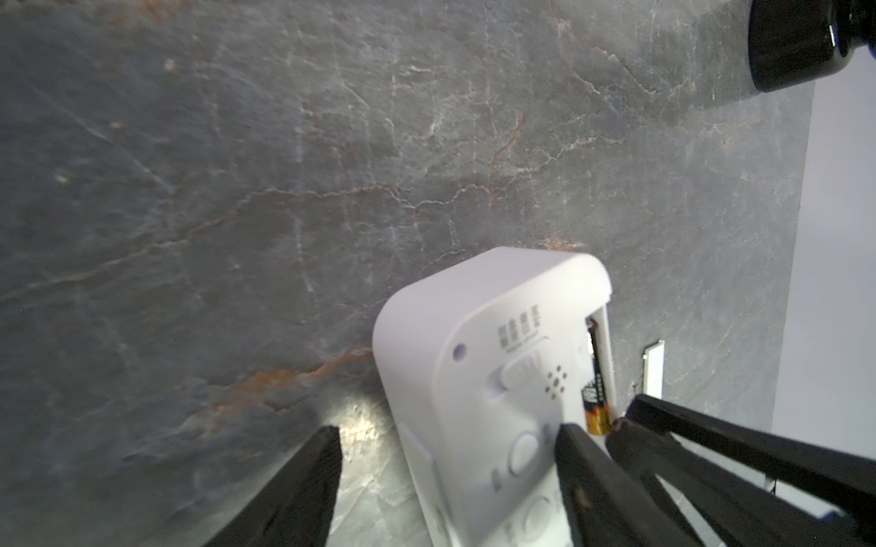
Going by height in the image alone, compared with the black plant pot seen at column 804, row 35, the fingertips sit lower.
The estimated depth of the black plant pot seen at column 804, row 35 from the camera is 0.258 meters.
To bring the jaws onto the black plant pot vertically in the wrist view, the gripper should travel 0.137 meters up.
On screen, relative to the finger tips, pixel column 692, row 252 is higher.
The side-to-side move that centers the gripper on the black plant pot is 0.306 meters right.
